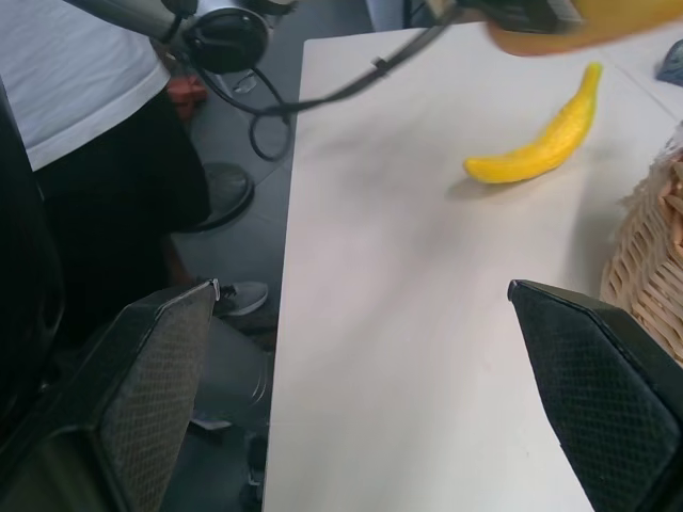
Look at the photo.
Distance of the spot at pixel (619, 266) from the lens (metres)?
Answer:
around 0.255 m
Compute the depth of the spot at pixel (162, 417) in camera coordinates. (Unit: metres)
Answer:
around 0.070 m
Give me the depth of the spot at pixel (21, 42). (Unit: metres)
Answer:
around 0.483 m
Depth of the spot at pixel (218, 42) from the viewer (metres)?
Answer:
around 0.323 m
What's the range from the camera to the spot at pixel (231, 490) (metres)?
Answer:
around 0.882 m
Any idea how far the spot at pixel (306, 280) is from the spot at pixel (21, 42) (metres)?
Answer:
around 0.460 m
